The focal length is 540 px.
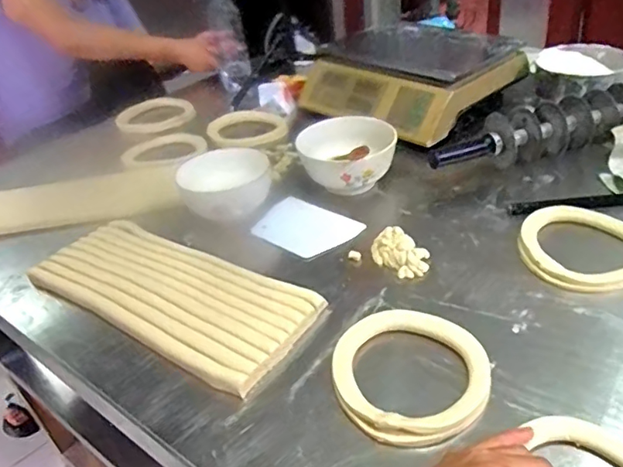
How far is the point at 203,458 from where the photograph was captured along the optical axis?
477 mm

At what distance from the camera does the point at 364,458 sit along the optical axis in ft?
1.492

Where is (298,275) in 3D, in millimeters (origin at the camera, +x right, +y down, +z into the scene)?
(-16, 53, 681)

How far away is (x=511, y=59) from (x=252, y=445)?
0.840 m

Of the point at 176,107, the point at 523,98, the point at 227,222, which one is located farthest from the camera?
the point at 176,107

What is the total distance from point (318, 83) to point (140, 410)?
2.482 feet

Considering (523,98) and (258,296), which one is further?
(523,98)

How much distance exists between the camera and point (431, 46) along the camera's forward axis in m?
1.065

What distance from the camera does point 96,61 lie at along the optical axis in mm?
1429

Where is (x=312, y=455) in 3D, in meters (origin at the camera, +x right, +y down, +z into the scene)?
(0.001, 0.192, 0.465)

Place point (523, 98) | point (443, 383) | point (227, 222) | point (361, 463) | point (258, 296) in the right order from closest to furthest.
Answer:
point (361, 463), point (443, 383), point (258, 296), point (227, 222), point (523, 98)

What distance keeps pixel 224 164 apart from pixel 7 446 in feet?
3.880

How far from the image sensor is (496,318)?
57.1cm

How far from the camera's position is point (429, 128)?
0.900m

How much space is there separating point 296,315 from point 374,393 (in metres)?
0.123

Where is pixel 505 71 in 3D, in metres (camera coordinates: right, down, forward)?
(0.362, -0.303, 0.980)

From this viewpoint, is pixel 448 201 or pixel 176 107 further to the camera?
pixel 176 107

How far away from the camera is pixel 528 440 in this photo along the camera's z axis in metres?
0.421

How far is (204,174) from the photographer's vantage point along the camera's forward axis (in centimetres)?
79.4

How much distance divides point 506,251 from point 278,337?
304 mm

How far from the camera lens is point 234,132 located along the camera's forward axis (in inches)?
42.36

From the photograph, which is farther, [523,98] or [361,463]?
[523,98]

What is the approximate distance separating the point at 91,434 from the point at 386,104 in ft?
2.733
